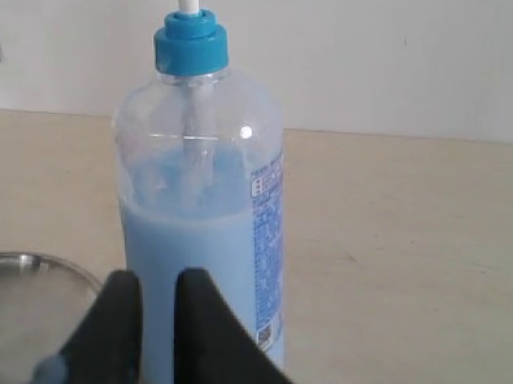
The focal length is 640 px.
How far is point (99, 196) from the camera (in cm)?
59.2
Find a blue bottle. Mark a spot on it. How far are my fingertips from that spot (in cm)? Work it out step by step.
Where the fingertips would meet: pixel (162, 316), depth ~ 12.0 cm
Blue bottle: pixel (198, 131), depth ~ 29.3 cm
Forward = object depth - fingertip depth = 29.3 - 12.0 = 17.3 cm
Right of the fingertips ~ 1.5 cm
Down from the fingertips ~ -3.9 cm
Total distance = sqrt(forward**2 + right**2 + down**2) = sqrt(17.3**2 + 1.5**2 + (-3.9)**2) = 17.8 cm
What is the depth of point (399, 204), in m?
0.539
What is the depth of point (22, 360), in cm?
40.7
